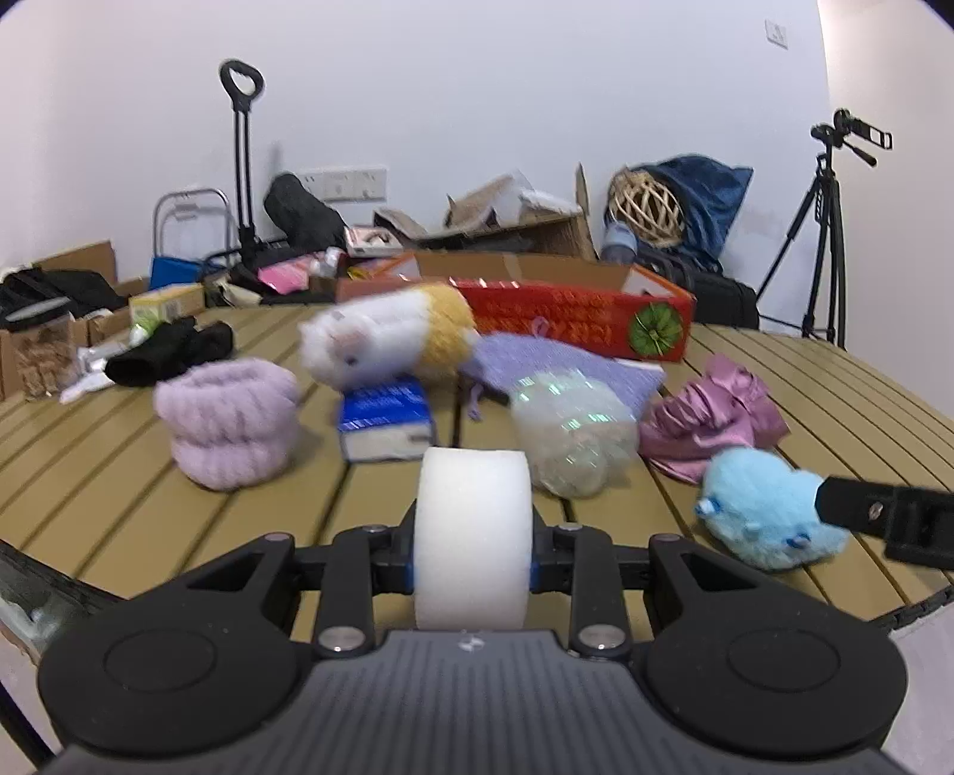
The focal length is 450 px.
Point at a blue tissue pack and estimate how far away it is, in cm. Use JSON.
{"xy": [385, 418], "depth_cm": 25.0}
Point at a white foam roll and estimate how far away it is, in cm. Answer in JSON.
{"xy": [471, 525], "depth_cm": 10.4}
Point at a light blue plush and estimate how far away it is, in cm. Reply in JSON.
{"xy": [770, 507], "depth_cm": 16.3}
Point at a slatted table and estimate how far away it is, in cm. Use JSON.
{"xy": [120, 507], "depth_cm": 18.8}
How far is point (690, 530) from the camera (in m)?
0.201
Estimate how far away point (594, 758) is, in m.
0.037
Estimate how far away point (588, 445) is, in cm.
21.1
